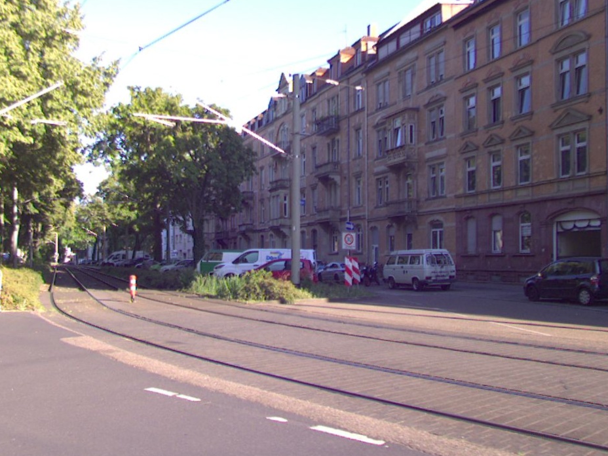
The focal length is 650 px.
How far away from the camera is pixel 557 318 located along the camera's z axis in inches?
769

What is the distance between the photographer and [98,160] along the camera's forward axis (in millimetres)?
54993

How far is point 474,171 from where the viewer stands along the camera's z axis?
3886 cm

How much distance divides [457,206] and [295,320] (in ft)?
83.7

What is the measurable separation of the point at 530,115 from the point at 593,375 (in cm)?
2760

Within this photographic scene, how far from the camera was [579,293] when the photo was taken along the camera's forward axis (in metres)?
22.5

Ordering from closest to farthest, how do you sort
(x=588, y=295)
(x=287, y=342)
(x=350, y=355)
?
(x=350, y=355) < (x=287, y=342) < (x=588, y=295)

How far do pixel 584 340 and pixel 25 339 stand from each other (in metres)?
10.5

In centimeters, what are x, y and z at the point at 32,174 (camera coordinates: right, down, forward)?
(-1473, -281, 3452)

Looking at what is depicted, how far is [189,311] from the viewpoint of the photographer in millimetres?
19364

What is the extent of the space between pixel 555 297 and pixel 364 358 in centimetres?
1538

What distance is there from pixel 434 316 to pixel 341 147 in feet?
124

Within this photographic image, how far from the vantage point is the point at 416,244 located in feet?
146

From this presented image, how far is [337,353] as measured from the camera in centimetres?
1086

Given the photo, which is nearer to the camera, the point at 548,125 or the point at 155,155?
the point at 548,125

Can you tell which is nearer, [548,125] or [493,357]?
[493,357]

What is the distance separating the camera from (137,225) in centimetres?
6805

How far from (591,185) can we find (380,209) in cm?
1988

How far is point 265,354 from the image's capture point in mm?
10520

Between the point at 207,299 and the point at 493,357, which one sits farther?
the point at 207,299

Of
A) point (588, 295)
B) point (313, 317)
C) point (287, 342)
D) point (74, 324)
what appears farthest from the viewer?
point (588, 295)

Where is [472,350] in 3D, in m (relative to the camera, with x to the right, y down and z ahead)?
(2.86, 2.04, 11.38)

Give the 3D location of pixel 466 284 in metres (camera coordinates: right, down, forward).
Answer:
(9.50, 3.27, 39.28)
